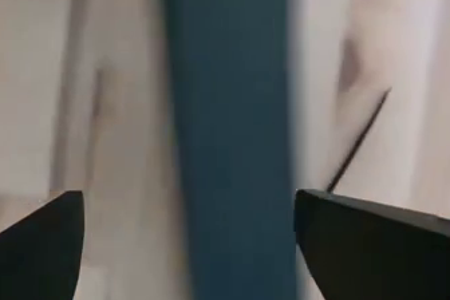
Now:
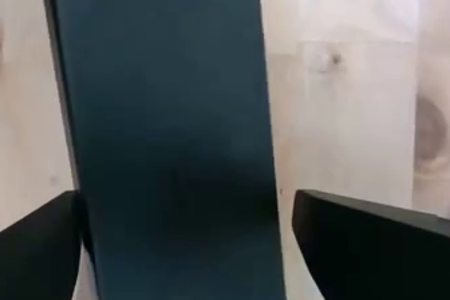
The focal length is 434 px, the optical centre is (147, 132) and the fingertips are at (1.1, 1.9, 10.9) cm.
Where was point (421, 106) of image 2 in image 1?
[347, 45]
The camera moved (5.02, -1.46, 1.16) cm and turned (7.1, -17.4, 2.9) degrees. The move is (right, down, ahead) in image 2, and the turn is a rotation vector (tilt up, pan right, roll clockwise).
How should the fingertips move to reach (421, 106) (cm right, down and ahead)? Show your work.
Match in image 1: (347, 45)
Lens distortion: small
With the camera's turn undone = (347, 45) rotated by (-7.1, 17.4, -2.9) degrees = (528, 72)
Parallax in x = 528 - 421 = 107 px
Pixels from centre = 528 - 147 = 381 px
Depth = (focal length * move right - pixels from centre * move ahead) / parallax = (434 * 5.02 - 381 * 1.16) / 107 = (2178.68 - 441.96) / 107 = 1736.72 / 107 = 16.2 cm
Right of the camera = (x - centre x) * depth / focal length = (421 - 147) * 16.2 / 434 = 10.2 cm
Down from the camera = (y - centre y) * depth / focal length = (106 - 132) * 16.2 / 434 = -1.0 cm
Offset = (right, down, depth) - fingertips = (10.2, -1.0, 16.2) - (1.1, 1.9, 10.9) = (9.1, -2.9, 5.3) cm
Between the fingers? no
